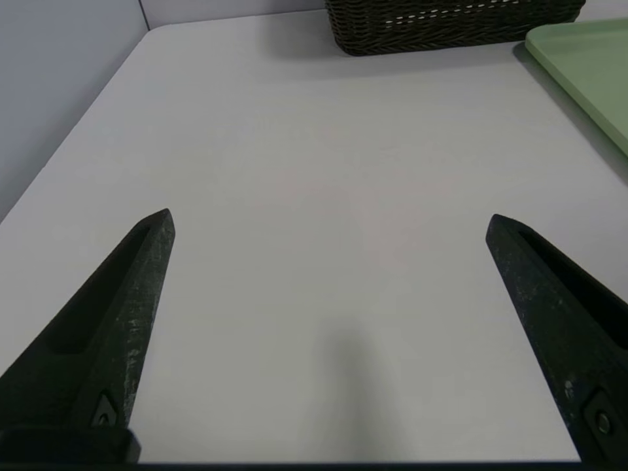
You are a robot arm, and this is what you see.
Operator: Give me the range from the camera to the point at (x=493, y=308).
(1) 21 centimeters
(2) 34 centimeters
Robot: (1) 21 centimeters
Operator: Give me the range from the camera to the point at (x=444, y=316).
(1) 11 centimeters
(2) 38 centimeters
(3) 6 centimeters
(4) 21 centimeters
Robot: (4) 21 centimeters
Operator: Give me the range from the camera to the point at (x=466, y=221).
(1) 15 centimeters
(2) 25 centimeters
Robot: (2) 25 centimeters
Operator: Give me the range from the camera to the point at (x=383, y=122).
(1) 34 centimeters
(2) 50 centimeters
(3) 23 centimeters
(4) 74 centimeters
Robot: (1) 34 centimeters
